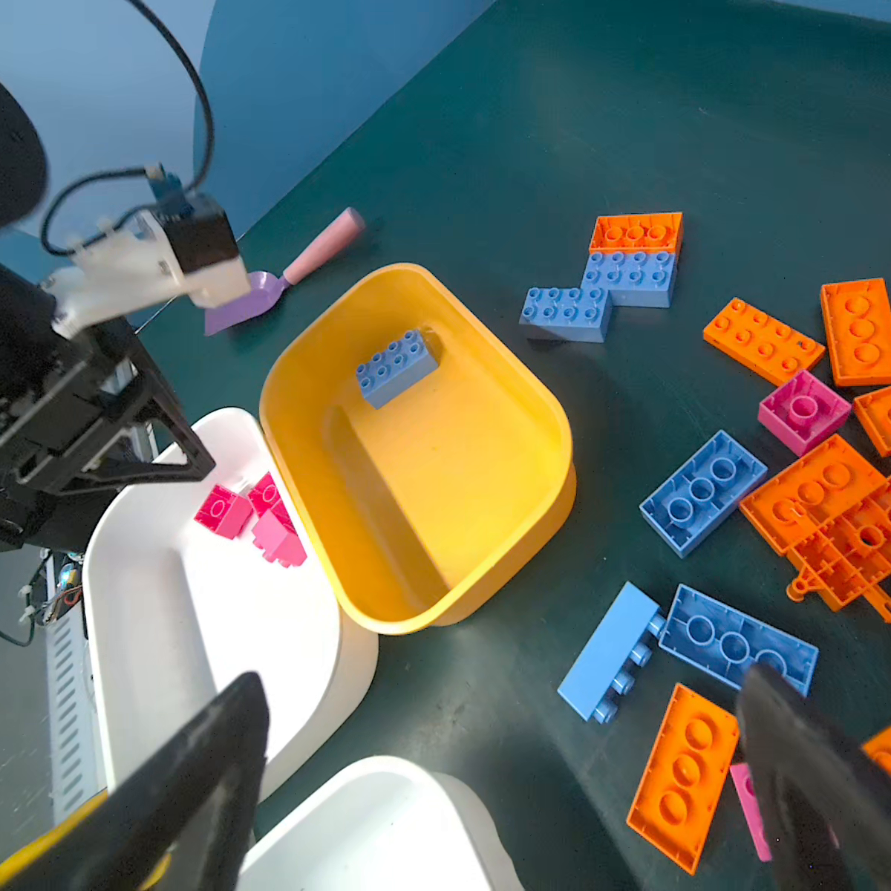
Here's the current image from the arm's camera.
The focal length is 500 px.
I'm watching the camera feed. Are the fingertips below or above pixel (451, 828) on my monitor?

Above.

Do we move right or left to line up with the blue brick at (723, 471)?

Right.

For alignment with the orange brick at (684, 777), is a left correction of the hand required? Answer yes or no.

No.

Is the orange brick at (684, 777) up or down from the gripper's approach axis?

Down.

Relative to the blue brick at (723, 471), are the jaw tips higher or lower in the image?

Lower.

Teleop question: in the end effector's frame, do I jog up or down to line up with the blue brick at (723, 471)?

Down.

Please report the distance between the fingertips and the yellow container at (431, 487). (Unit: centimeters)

Approximately 27 cm.

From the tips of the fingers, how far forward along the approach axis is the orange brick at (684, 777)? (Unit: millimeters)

Approximately 75 mm.

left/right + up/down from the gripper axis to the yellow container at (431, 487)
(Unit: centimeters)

Left by 4 cm, then down by 12 cm.

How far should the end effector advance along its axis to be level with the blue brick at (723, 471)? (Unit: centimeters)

Approximately 18 cm.

